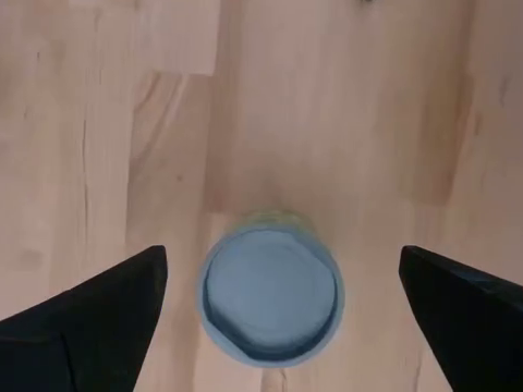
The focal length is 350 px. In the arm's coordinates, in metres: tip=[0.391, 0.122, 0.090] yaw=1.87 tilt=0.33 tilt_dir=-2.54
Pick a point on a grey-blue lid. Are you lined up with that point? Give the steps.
Grey-blue lid: pixel (271, 283)
Where the gripper would land: (290, 236)
Offset right in the image ≈ -0.008 m
Offset up in the image ≈ -0.022 m
Image right, in the arm's axes = (cos(yaw), sin(yaw)) = (cos(1.87), sin(1.87)) = (-0.295, 0.956)
Image up, in the arm's axes = (-sin(yaw), cos(yaw)) = (-0.956, -0.295)
Move = offset right · image right + offset up · image up = -0.008 · (-0.295, 0.956) + (-0.022) · (-0.956, -0.295) = (0.023, -0.001) m
New position = tip + move = (0.391, 0.122) + (0.023, -0.001) = (0.414, 0.121) m
Distance to move = √(0.023² + (-0.001)²) = 0.023 m
Lined up (within 0.02 m)? 0.023 ≥ 0.02, so no
